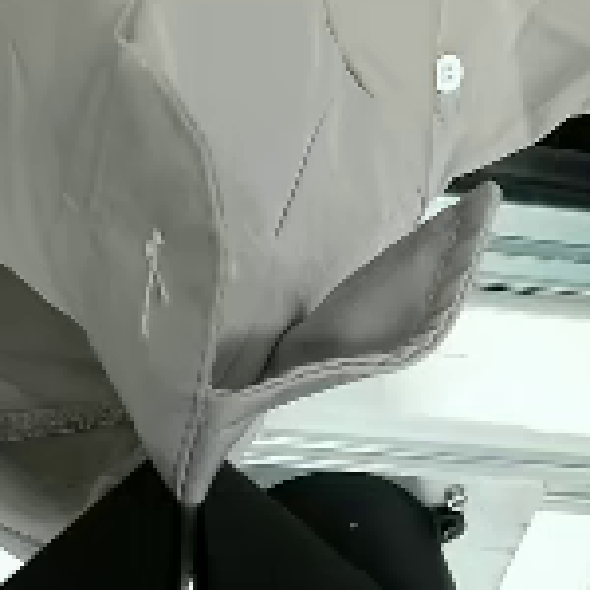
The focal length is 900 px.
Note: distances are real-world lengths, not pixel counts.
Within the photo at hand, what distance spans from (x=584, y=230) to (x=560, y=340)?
2.06 inches

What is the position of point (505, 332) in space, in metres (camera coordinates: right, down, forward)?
(0.089, 0.016, 0.398)

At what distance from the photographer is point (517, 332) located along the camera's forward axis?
39.9 centimetres

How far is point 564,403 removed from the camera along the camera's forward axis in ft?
1.393

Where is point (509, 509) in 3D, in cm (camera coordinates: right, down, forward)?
(10.6, 10.7, 46.1)

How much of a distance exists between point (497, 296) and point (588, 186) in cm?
5.4

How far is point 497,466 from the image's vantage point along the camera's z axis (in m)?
0.442

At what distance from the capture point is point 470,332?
0.396 meters

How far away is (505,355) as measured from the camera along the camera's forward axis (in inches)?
15.94

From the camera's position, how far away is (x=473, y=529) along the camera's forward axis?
46.7cm

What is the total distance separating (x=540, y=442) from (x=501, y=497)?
0.125 ft

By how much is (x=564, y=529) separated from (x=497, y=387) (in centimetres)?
12.1

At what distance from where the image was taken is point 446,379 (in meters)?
0.408

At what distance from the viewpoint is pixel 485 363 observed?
0.406 m

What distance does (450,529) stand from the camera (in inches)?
18.06

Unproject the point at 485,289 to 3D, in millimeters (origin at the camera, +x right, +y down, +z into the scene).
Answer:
(78, -2, 386)
